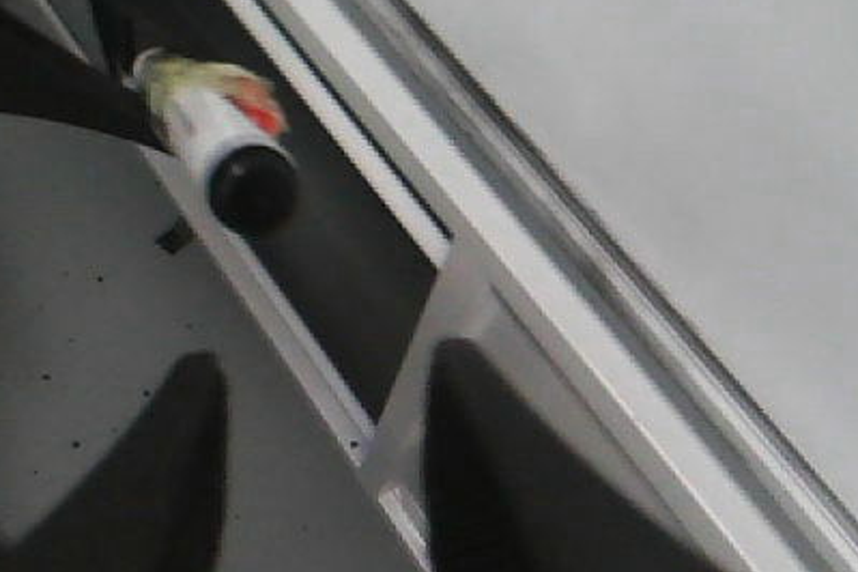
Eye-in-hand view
Depth of the black cap from the viewer? A rough figure will do.
Answer:
The black cap lies at roughly 178 mm from the camera.
Looking at the picture, what's the actual width of the black cap? A rough figure will do.
Answer:
In reality, the black cap is 15 mm wide.
